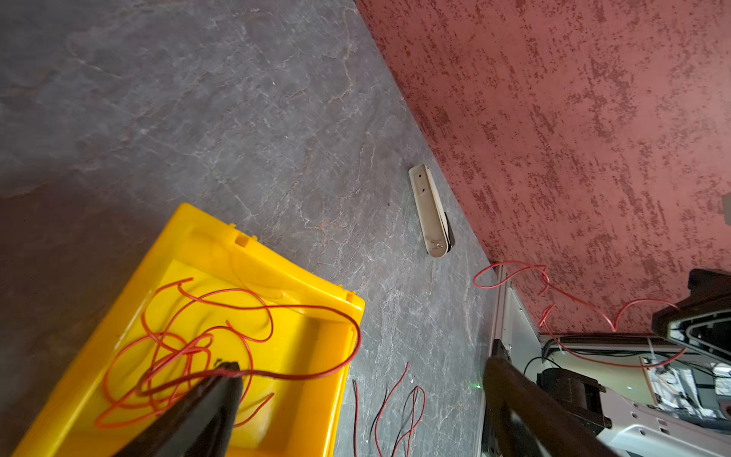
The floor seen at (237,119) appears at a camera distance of 255 mm.
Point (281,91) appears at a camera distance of 303 mm.
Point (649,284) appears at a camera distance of 559 mm.
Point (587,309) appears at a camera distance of 659 mm.
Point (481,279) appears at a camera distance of 580 mm.
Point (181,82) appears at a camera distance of 226 mm.
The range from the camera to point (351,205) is 340 mm.
